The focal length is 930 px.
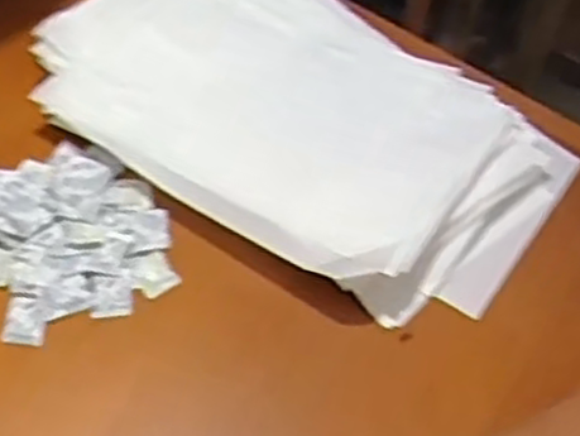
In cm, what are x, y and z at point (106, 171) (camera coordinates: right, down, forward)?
(-15.7, -4.0, 79.6)

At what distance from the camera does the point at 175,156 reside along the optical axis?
30.84 inches

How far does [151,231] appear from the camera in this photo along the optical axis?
2.512 feet

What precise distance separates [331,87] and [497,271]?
0.230 metres

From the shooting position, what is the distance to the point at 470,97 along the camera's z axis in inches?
33.89

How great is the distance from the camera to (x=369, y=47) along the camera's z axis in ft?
2.969

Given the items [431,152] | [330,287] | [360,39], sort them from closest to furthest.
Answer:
[330,287] < [431,152] < [360,39]

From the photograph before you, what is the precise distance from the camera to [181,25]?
35.23 inches

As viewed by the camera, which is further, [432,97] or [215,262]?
[432,97]

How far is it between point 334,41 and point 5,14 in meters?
0.353

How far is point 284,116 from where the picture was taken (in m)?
0.837

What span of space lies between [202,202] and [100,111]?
13.3 centimetres

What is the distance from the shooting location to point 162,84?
84.5 cm

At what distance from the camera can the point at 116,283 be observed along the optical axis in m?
0.735

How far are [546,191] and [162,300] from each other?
1.180ft

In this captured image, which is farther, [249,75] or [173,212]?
[249,75]

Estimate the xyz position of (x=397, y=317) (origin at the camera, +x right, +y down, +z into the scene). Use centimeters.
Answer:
(8.5, 7.9, 73.9)

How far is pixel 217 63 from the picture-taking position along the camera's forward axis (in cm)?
88.2

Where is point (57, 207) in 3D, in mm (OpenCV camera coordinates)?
(-189, -8, 755)

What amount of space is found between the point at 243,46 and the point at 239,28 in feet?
0.077

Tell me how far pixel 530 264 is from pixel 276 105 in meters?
0.265

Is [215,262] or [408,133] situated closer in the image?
[215,262]

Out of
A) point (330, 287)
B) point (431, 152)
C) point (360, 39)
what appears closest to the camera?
point (330, 287)
